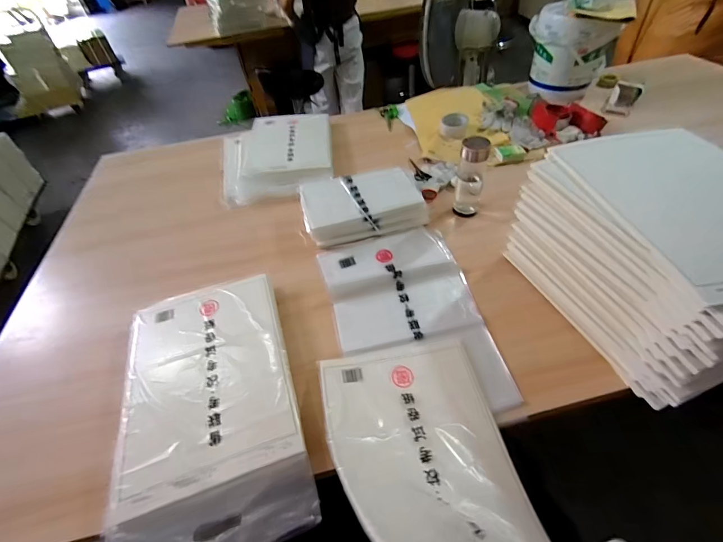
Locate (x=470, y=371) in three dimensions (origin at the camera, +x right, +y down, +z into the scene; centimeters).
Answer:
(18.9, 17.4, 59.6)

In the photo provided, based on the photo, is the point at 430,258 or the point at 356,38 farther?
the point at 356,38

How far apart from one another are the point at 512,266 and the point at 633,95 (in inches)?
35.58

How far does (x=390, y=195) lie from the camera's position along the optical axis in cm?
86.6

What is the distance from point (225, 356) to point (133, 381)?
0.162 m

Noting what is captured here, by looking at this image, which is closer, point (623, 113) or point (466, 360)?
point (466, 360)

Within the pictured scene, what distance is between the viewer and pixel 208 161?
43.40 inches

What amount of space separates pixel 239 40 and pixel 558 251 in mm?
2456

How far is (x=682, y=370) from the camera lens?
18.13 inches

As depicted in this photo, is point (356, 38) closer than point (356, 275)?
No

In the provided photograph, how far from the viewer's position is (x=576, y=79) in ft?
3.927

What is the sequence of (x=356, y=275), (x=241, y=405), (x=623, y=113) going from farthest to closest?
(x=623, y=113) → (x=356, y=275) → (x=241, y=405)

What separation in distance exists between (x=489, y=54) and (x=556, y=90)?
4.261 feet

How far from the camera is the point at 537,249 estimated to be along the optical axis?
0.666m

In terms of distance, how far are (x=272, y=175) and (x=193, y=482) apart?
2.481 ft

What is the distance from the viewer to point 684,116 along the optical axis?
1200 mm

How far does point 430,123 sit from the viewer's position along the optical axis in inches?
47.06

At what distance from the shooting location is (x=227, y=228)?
3.229 feet

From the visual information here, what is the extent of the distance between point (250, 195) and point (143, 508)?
29.53 inches

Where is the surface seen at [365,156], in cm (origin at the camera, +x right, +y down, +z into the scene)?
(1.4, -38.2, 114.6)

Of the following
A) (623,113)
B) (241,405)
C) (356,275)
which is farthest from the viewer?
(623,113)

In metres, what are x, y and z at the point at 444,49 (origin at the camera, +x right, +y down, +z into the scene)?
(0.350, -0.932, 1.447)

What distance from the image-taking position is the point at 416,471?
1.571 ft
